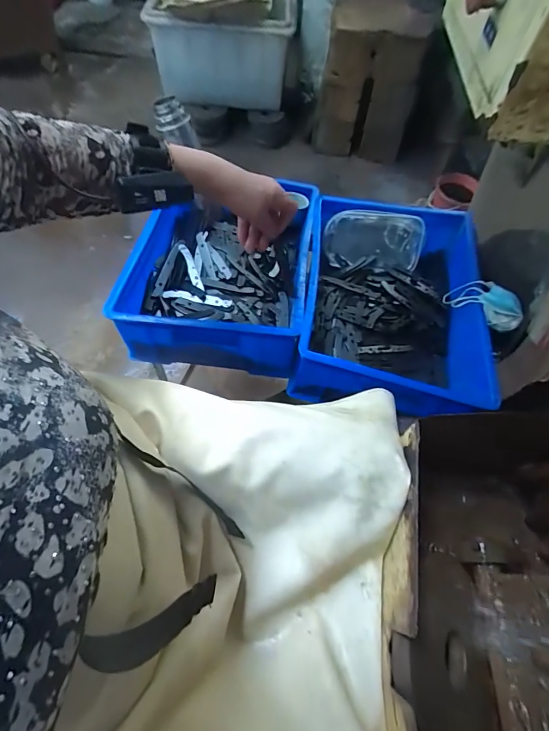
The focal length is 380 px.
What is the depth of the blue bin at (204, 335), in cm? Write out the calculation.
Endpoints: (103, 306), (305, 306)
Real span ≈ 37.9 cm
Span in pixels = 305 − 103 = 202 px
Depth = focal length × real span ÷ span in pixels = 380 × 37.9 ÷ 202 = 71.3 cm
